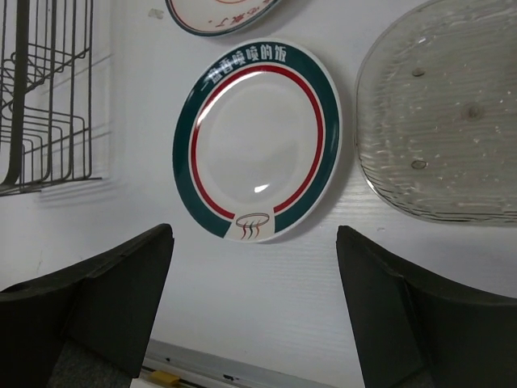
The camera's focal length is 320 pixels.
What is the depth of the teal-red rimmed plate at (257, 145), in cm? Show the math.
Real span ~ 17.5 cm
Opposite edges: (237, 240), (277, 40)
Span in the image = sqrt((277 - 237)**2 + (240 - 40)**2) = 204 px
Depth = focal length * real span / span in the image = 320 * 17.5 / 204 = 27.5 cm
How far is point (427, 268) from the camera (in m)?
0.211
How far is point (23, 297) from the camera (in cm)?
6.4
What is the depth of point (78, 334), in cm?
7.6
